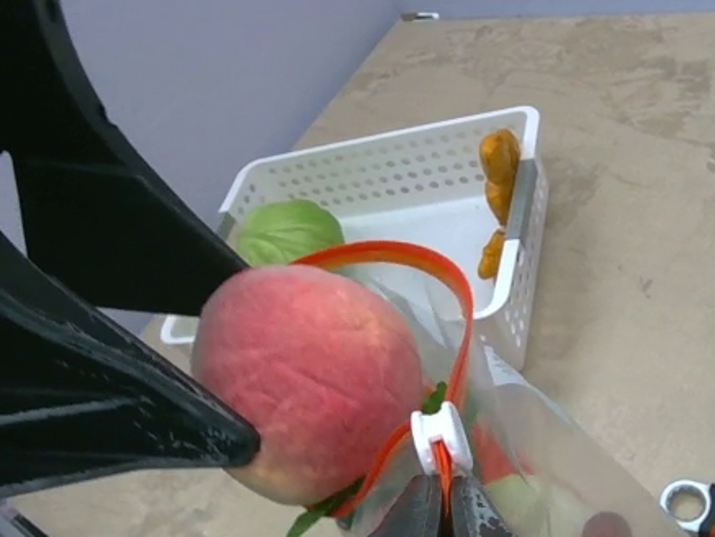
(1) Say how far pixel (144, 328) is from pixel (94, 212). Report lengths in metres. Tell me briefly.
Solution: The 3D distance between pixel (144, 328) and pixel (94, 212) comes to 0.474 m.
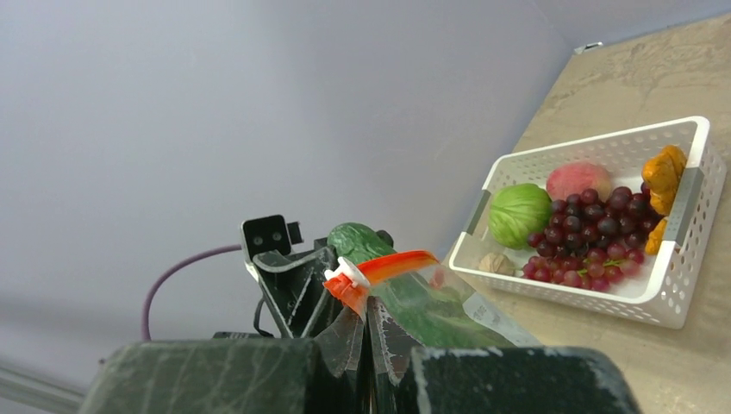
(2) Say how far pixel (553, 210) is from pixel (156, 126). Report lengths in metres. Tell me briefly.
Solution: The 3D distance between pixel (553, 210) and pixel (156, 126) comes to 0.598 m.
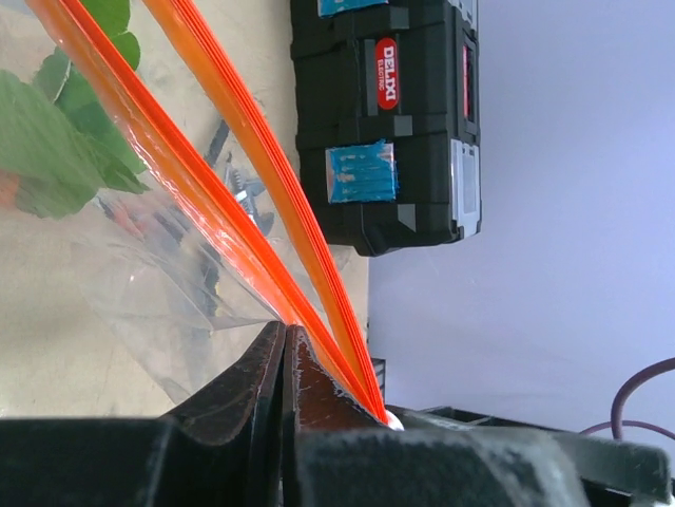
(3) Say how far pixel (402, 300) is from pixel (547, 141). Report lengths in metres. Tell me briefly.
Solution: The 3D distance between pixel (402, 300) and pixel (547, 141) comes to 0.363 m.
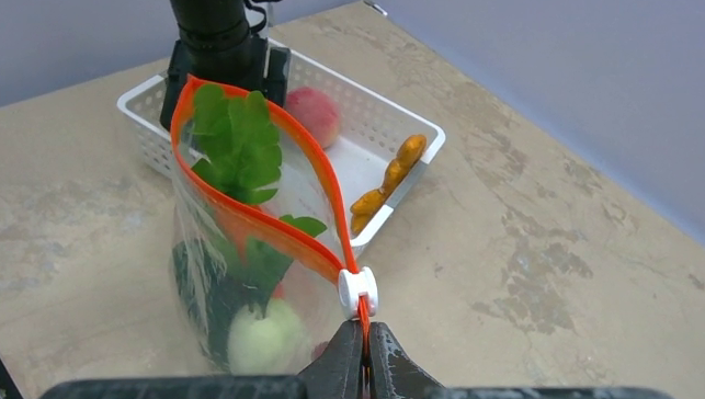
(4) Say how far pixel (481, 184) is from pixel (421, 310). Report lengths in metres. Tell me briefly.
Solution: The 3D distance between pixel (481, 184) and pixel (421, 310) comes to 0.217 m.
